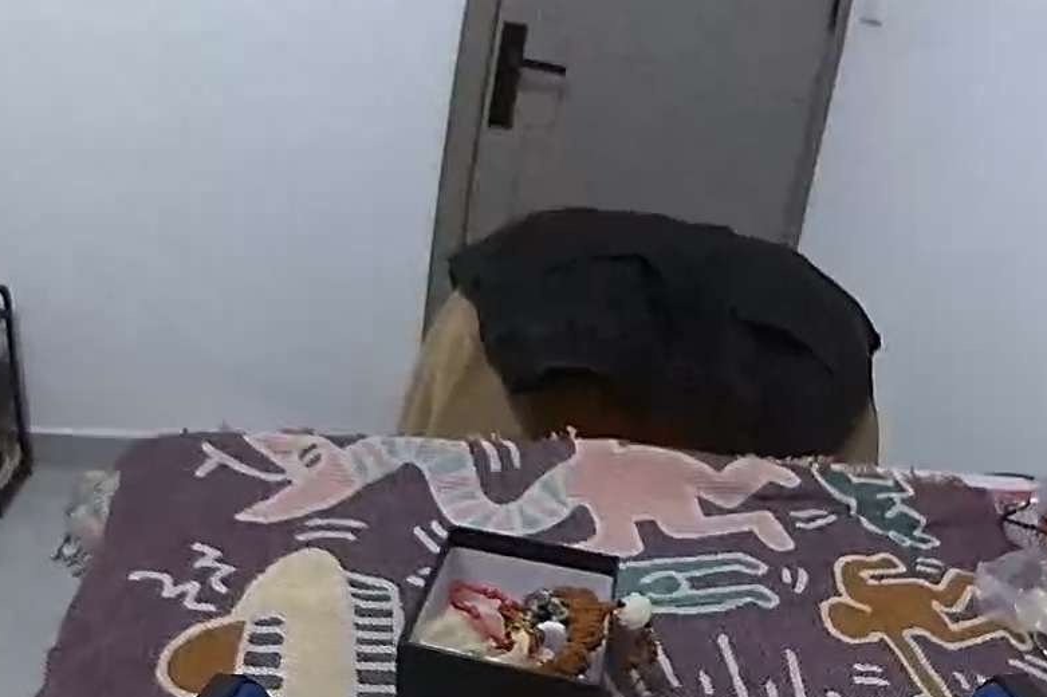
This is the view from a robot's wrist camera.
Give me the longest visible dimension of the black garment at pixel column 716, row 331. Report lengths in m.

Around 0.490 m, longest side.

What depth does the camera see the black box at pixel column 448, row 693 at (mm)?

That's 396 mm.

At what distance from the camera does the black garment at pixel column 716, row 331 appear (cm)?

Depth: 89.9 cm.

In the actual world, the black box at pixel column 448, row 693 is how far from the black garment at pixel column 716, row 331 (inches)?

Somewhere around 23.3 in.

